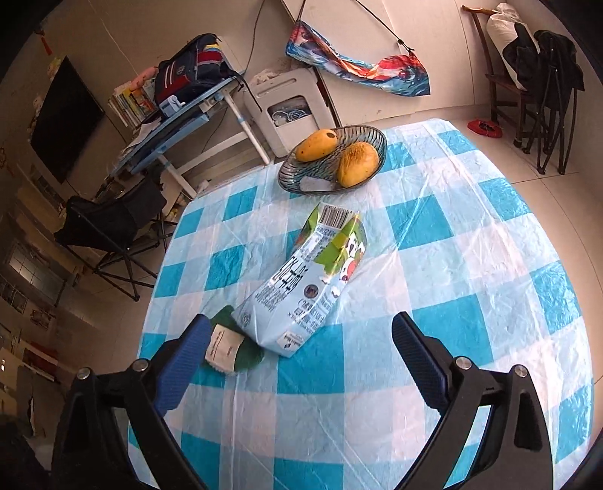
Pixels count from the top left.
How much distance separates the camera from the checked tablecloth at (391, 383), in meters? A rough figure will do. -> approx. 0.12 meters
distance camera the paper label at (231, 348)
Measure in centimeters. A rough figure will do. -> approx. 16 centimeters
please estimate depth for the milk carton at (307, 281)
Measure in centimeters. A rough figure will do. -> approx. 16 centimeters
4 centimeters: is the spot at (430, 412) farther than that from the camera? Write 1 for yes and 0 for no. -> 1
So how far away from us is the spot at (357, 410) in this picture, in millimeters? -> approx. 122 millimeters
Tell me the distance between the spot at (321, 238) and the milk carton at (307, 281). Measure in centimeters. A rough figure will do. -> approx. 3 centimeters
